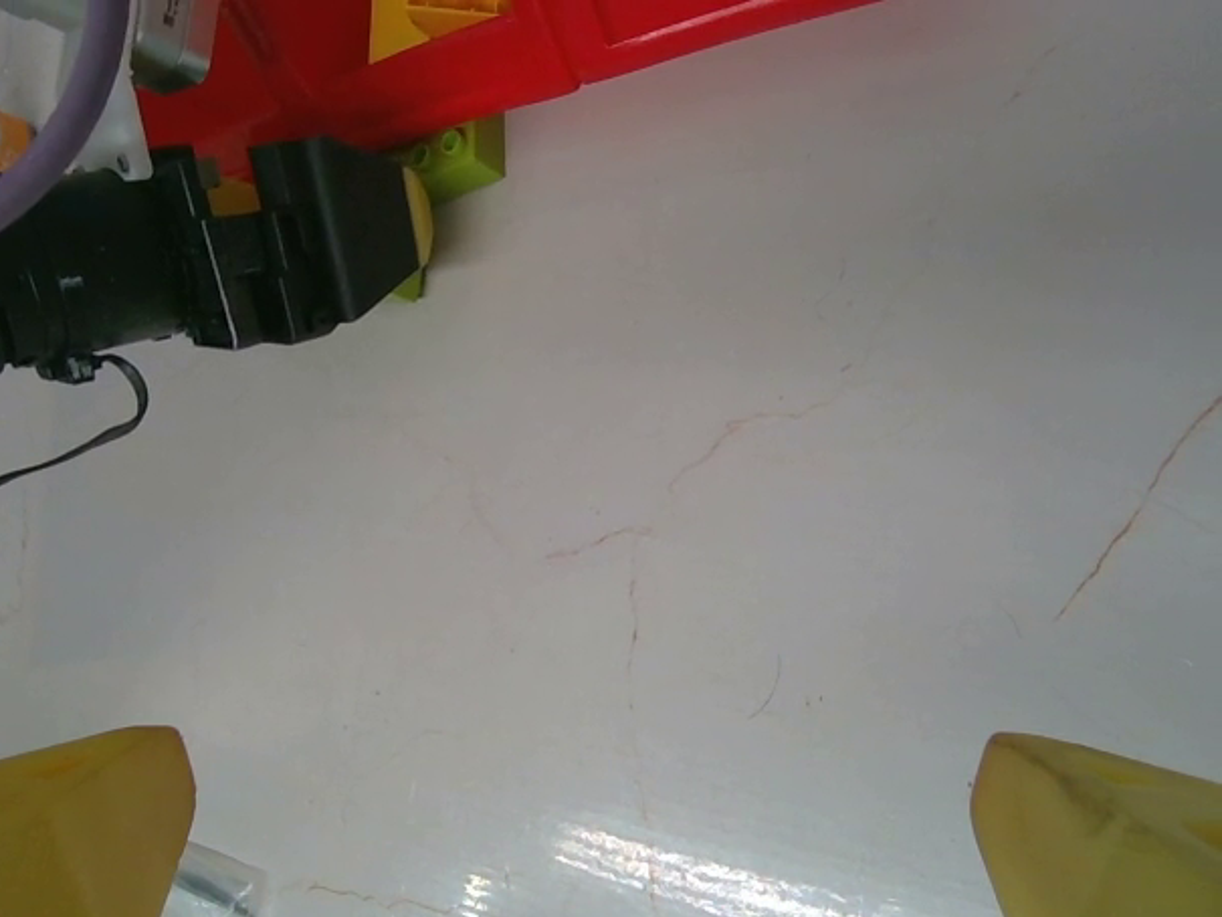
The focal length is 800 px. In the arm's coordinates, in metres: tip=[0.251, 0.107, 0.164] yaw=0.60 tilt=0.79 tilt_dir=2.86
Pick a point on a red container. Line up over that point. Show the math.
Red container: at (295, 75)
Where the gripper would land: (876, 656)
Gap right in the image ≈ -0.180 m
Gap up in the image ≈ 0.202 m
Image right, in the arm's axes = (cos(yaw), sin(yaw)) = (cos(0.60), sin(0.60)) = (0.825, 0.565)
Image up, in the arm's axes = (-sin(yaw), cos(yaw)) = (-0.565, 0.825)
Move = gap right * image right + gap up * image up = -0.180 * (0.825, 0.565) + 0.202 * (-0.565, 0.825) = (-0.263, 0.065) m
Target = tip + move = (0.251, 0.107) + (-0.263, 0.065) = (-0.012, 0.172) m
Distance to move = sqrt((-0.263)^2 + 0.065^2) = 0.271 m
Lined up already (within 0.02 m)? 0.271 >= 0.02, so no
